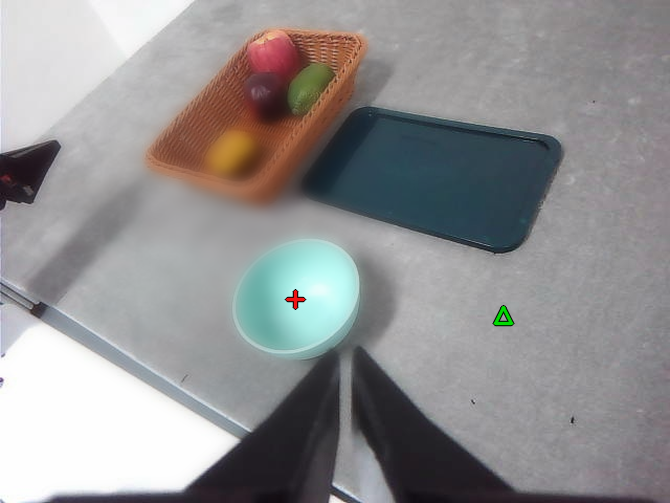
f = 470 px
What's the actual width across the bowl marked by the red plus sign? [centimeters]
12.0

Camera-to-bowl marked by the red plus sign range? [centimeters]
48.2

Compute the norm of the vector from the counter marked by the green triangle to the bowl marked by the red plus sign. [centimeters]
20.1

